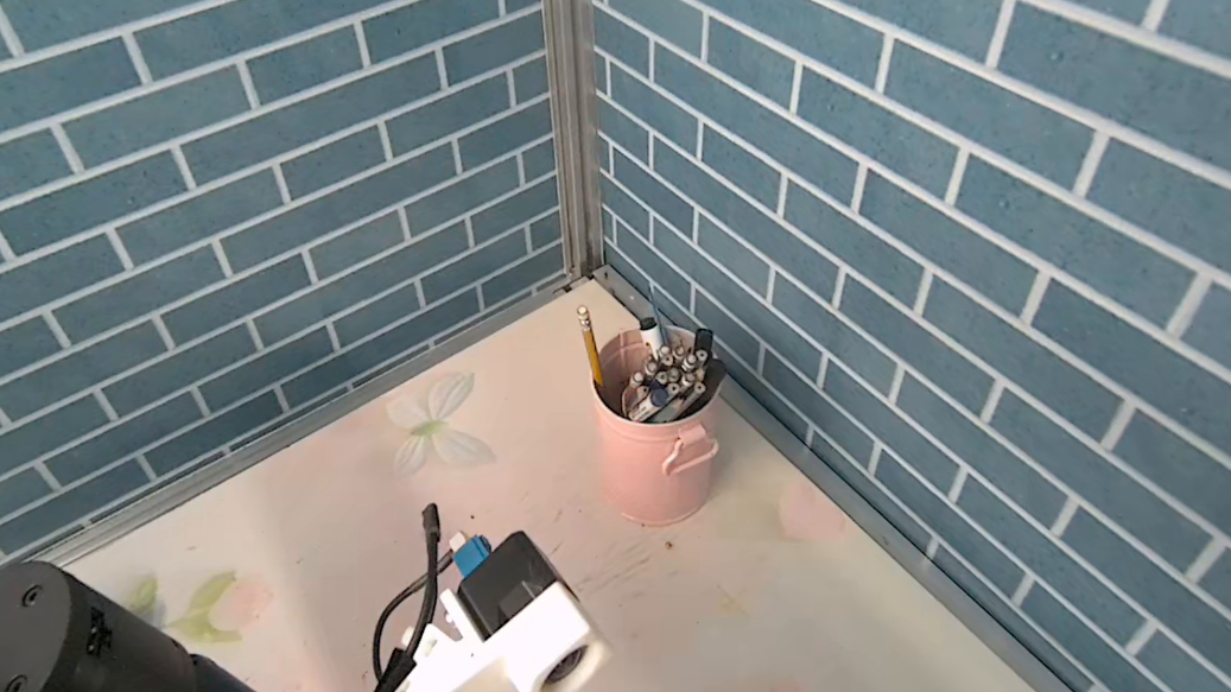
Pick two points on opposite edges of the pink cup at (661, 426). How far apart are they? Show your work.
Actual size ≈ 7.7 cm
Endpoints: (600, 429), (710, 425)
Size in the image = √((710 - 600)² + (429 - 425)²) = 110 px
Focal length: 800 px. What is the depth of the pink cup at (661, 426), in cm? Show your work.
Depth = focal length × actual size / size in the image = 800 × 7.7 / 110 = 56.0 cm
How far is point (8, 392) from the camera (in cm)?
60.3
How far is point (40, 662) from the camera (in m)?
0.22
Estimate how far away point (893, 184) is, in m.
0.49
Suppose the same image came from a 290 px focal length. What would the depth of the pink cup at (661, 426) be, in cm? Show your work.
Depth = focal length × actual size / size in the image = 290 × 7.7 / 110 = 20.3 cm
